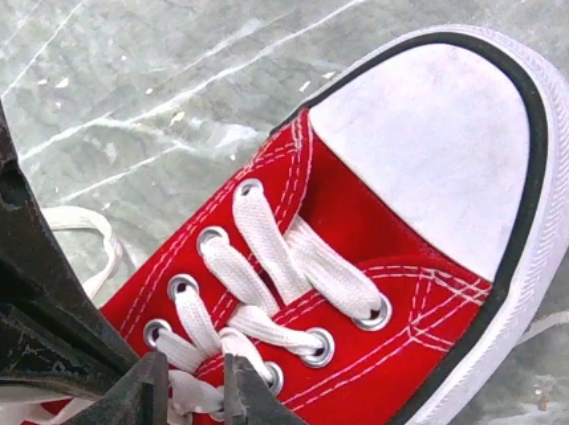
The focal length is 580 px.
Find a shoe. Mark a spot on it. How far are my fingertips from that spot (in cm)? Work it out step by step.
Where the fingertips would meet: pixel (194, 369), depth ≈ 14.9 cm
Shoe: pixel (357, 266), depth ≈ 14.0 cm
Forward = object depth - fingertip depth = 14.0 - 14.9 = -0.9 cm
Right of the fingertips ≈ 4.0 cm
Down from the fingertips ≈ -2.6 cm
Distance = √(forward² + right² + down²) = √((-0.9)² + 4.0² + (-2.6)²) = 4.9 cm
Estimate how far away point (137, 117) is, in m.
0.235
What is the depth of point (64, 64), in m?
0.259
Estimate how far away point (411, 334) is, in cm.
13.6
